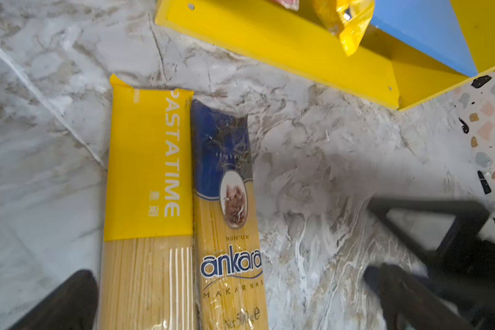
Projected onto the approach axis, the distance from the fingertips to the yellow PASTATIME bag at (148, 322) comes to 7.6 centimeters.
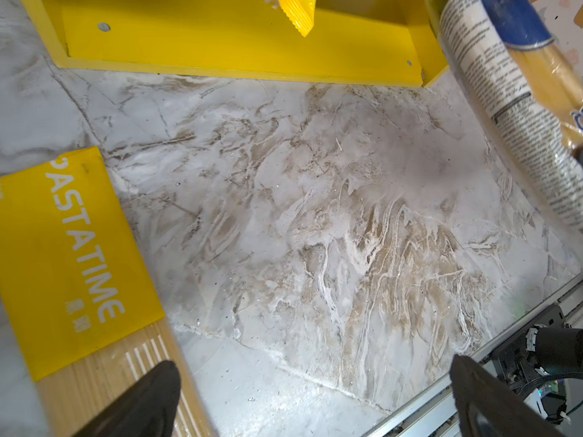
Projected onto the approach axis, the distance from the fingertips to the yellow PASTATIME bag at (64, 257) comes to 10.9 centimeters.
